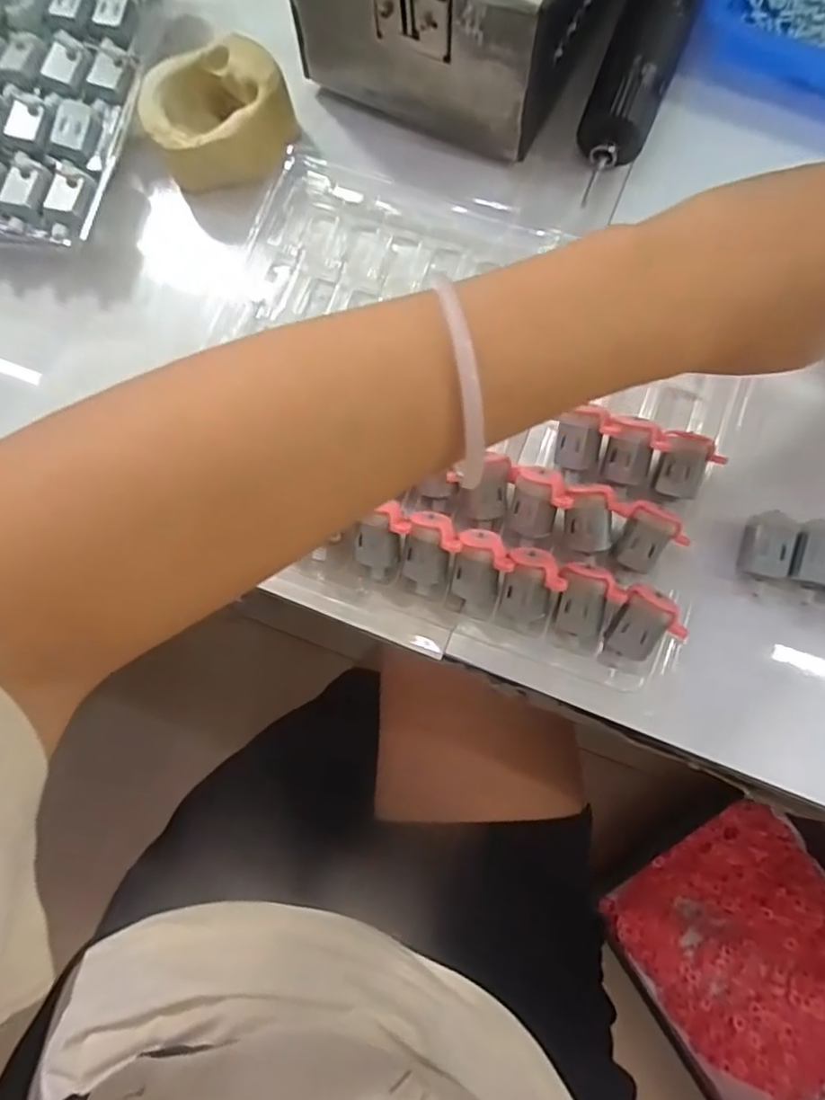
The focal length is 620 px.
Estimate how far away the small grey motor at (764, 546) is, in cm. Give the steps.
Edges: (775, 510), (758, 580)
True size: about 3.0 cm
Size in the image = sqrt((775 - 758)^2 + (580 - 510)^2) = 72 px
Distance from the camera = focal length * true size / size in the image = 620 * 3.0 / 72 = 25.8 cm
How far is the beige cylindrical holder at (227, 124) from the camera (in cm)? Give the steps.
Edges: (143, 132), (284, 78)
True size: about 7.6 cm
Size in the image = sqrt((284 - 143)^2 + (132 - 78)^2) = 151 px
Distance from the camera = focal length * true size / size in the image = 620 * 7.6 / 151 = 31.2 cm
